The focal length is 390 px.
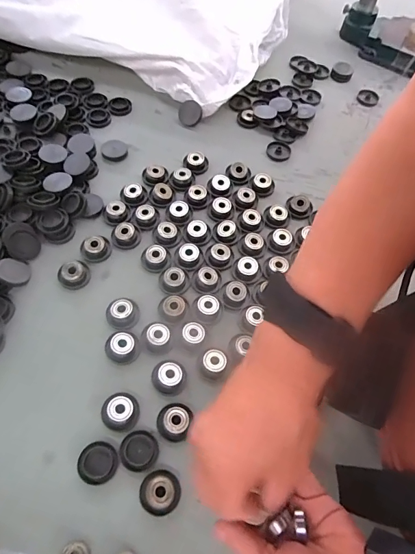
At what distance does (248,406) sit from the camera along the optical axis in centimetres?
23.7

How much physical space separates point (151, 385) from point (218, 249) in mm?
159

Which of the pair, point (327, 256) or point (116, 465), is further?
point (116, 465)

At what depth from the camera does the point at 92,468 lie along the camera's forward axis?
31.9 cm

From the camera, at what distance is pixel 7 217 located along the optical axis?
428mm

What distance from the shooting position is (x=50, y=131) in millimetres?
506

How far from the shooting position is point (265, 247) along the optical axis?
0.445m

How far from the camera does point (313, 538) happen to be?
269 mm

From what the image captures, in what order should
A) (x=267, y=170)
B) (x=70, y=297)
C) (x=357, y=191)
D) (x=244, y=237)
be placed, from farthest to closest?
(x=267, y=170) > (x=244, y=237) > (x=70, y=297) > (x=357, y=191)

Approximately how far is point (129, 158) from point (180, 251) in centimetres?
16.6

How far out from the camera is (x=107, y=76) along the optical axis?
586 mm

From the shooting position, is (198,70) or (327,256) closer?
(327,256)

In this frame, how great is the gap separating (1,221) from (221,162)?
0.275 meters

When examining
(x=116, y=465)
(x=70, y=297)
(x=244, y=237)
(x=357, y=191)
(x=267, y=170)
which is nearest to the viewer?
(x=357, y=191)

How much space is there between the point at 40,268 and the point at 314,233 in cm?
30.4

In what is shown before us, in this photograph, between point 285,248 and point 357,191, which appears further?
point 285,248

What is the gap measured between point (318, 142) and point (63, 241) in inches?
14.38

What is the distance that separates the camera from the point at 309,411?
0.229 metres

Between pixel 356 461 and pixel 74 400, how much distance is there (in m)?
0.250

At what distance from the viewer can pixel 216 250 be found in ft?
1.403

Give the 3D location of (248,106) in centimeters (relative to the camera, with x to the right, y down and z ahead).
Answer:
(6.0, -24.8, 57.3)

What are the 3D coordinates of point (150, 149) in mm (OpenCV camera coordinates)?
(-76, -168, 521)

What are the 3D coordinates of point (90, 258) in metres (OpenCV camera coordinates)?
(-0.126, -0.020, 0.424)
